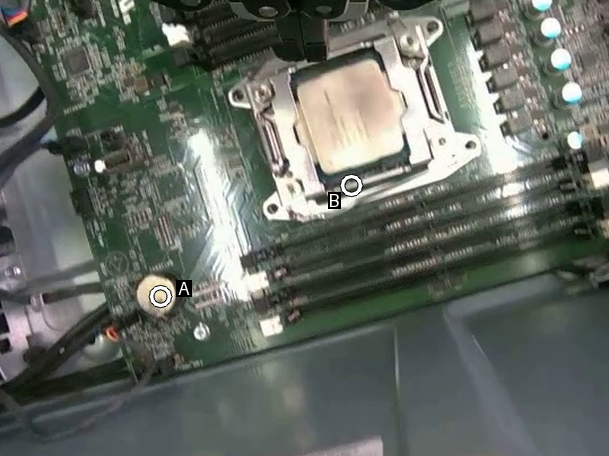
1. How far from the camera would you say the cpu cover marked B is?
roughly 20.2cm
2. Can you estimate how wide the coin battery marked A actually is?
roughly 2.2cm
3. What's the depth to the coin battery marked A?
roughly 21.3cm
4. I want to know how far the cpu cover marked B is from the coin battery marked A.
roughly 10.5cm
